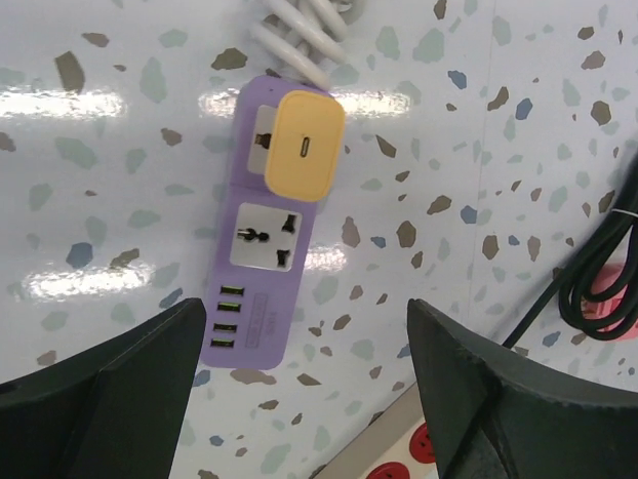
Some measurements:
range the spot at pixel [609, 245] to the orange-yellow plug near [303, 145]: 28.1 centimetres
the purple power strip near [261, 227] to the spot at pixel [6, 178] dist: 12.9 centimetres
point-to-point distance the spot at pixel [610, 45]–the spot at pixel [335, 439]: 34.9 centimetres
